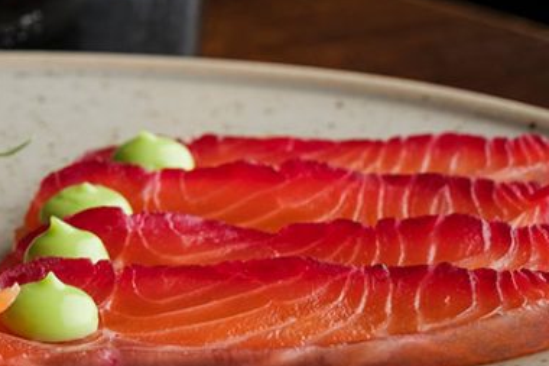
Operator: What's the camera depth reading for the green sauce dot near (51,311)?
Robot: Roughly 41.6 cm
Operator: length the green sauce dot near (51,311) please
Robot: Roughly 1.5 cm
